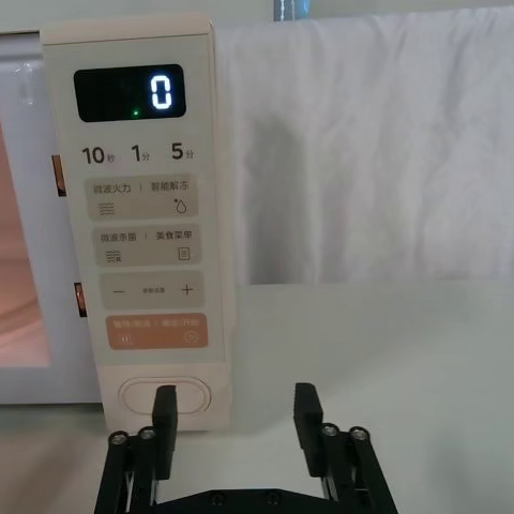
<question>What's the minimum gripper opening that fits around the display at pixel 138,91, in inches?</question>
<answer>About 0.9 in</answer>
